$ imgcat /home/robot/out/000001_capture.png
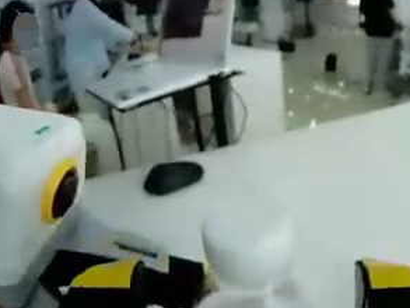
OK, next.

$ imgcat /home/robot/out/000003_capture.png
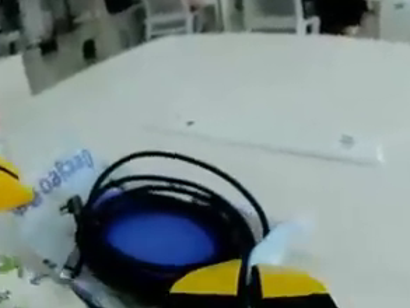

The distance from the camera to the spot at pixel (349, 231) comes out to twenty centimetres.
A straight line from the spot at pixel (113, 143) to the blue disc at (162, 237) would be twenty-three centimetres long.
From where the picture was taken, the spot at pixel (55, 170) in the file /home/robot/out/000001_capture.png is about nine centimetres away.
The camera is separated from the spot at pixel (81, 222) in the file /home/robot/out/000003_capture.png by seventeen centimetres.
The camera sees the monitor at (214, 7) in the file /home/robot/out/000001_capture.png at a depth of sixty centimetres.
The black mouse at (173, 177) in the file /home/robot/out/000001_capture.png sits forty-seven centimetres from the camera.
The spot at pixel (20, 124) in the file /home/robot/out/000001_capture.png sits nine centimetres from the camera.
